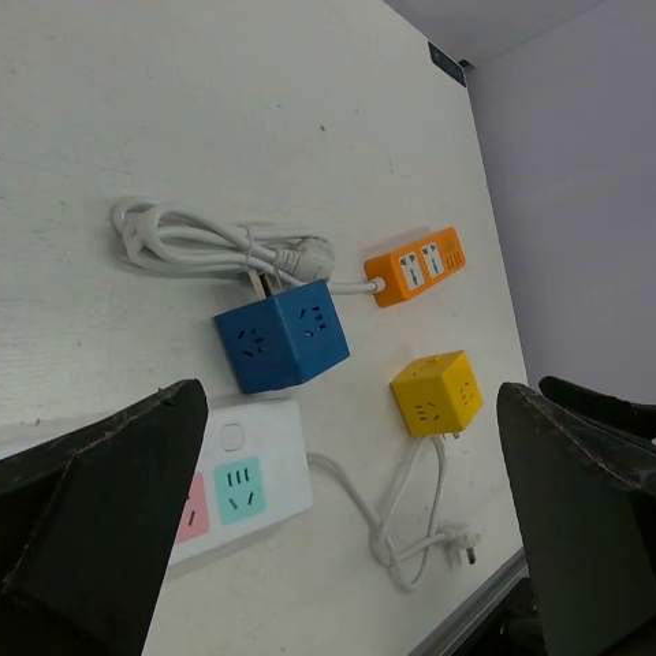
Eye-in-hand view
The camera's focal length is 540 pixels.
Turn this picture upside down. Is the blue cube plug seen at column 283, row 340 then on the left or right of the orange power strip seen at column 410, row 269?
right
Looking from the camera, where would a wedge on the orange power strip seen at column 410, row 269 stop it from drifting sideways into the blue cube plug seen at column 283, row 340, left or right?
left
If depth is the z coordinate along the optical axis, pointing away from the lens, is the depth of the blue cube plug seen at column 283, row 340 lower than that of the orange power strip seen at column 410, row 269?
yes
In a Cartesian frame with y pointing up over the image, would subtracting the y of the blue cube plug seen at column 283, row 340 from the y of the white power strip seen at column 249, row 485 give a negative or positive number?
negative
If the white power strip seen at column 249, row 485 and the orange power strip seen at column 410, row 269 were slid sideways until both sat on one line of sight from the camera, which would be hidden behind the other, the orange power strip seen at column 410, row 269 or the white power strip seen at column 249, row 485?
the orange power strip
